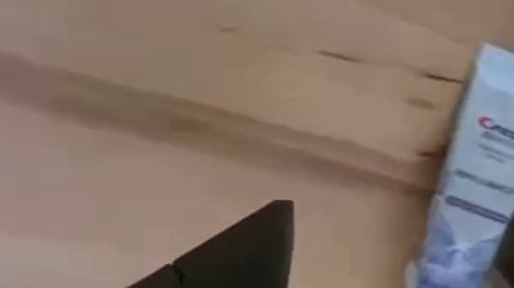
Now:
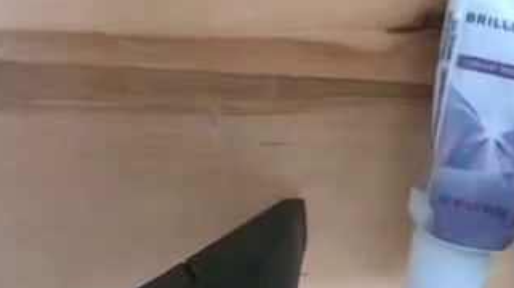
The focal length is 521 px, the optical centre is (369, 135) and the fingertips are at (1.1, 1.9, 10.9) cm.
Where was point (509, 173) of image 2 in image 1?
[469, 271]
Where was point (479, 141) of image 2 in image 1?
[452, 250]
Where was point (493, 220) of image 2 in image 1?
out of view
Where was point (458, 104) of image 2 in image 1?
[443, 226]
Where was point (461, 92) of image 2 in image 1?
[446, 218]
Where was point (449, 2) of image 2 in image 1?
[448, 157]
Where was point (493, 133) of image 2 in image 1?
[462, 247]
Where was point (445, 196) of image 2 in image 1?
[427, 278]
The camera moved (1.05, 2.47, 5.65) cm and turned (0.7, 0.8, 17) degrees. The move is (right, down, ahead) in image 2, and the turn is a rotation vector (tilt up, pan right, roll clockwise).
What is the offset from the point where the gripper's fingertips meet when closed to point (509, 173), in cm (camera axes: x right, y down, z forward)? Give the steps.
Match in image 1: (469, 271)
Lens distortion: small
Corrected for the turn = (469, 271) rotated by (-0.7, -0.8, -17) degrees = (498, 243)
Disparity in y = 243 - 173 = 70 px
Pixels from centre = 243 - 135 = 108 px
Depth = (focal length * move down - pixels from centre * move ahead) / disparity = (521 * 2.47 - 108 * 5.65) / 70 = (1286.87 - 610.2) / 70 = 676.67 / 70 = 9.7 cm
Right of the camera = (x - centre x) * depth / focal length = (509 - 369) * 9.7 / 521 = 2.6 cm
Down from the camera = (y - centre y) * depth / focal length = (173 - 135) * 9.7 / 521 = 0.7 cm
Offset = (right, down, depth) - fingertips = (2.6, 0.7, 9.7) - (1.1, 1.9, 10.9) = (1.5, -1.2, -1.2) cm
If I closed now, would that point be between the fingertips? maybe
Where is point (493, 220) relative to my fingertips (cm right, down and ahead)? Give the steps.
Match in image 1: out of view, so can't triangulate
Estimated depth ~ 10.4 cm
Right of the camera = (x - centre x) * depth / focal length = (493 - 369) * 10.4 / 521 = 2.5 cm
Down from the camera = (y - centre y) * depth / focal length = (220 - 135) * 10.4 / 521 = 1.7 cm
Offset = (right, down, depth) - fingertips = (2.5, 1.7, 10.4) - (1.1, 1.9, 10.9) = (1.4, -0.2, -0.5) cm
If I closed now, would that point be between the fingertips? yes
